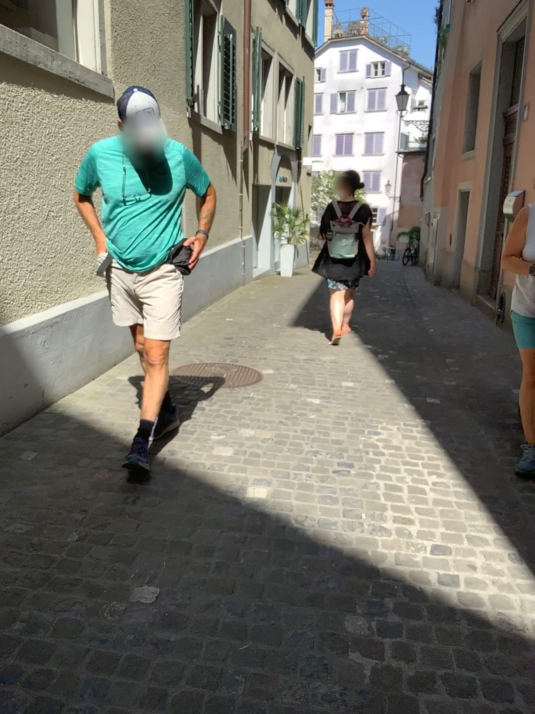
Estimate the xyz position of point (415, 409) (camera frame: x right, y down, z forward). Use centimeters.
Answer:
(97, 36, 395)

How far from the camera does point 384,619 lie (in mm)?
1960

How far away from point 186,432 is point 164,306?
771 millimetres

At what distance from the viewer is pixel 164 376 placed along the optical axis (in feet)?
10.7

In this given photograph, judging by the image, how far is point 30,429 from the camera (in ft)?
10.8

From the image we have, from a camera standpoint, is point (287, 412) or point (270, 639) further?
point (287, 412)

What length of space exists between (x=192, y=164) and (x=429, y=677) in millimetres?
2371

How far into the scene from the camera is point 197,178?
117 inches

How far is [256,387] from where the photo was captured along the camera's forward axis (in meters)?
4.25

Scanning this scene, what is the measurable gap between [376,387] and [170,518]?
2.26 m

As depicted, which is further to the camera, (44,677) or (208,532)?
(208,532)

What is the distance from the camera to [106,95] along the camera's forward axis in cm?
427

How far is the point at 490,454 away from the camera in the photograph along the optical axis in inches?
131

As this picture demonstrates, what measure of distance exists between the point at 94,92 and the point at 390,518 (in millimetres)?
3435

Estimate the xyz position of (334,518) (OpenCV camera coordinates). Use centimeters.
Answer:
(28, 71, 257)

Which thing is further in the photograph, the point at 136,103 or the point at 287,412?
the point at 287,412

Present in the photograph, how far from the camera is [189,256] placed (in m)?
3.01

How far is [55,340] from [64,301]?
289mm

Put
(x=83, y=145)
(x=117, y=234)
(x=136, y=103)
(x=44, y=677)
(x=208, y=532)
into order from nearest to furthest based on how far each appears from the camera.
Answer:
(x=44, y=677), (x=208, y=532), (x=136, y=103), (x=117, y=234), (x=83, y=145)

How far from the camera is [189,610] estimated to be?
6.37 ft

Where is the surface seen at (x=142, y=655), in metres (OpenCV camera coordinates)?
(-0.37, 0.88, 1.74)

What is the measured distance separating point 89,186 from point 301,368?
235 centimetres

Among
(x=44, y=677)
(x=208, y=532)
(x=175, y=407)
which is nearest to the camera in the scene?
(x=44, y=677)
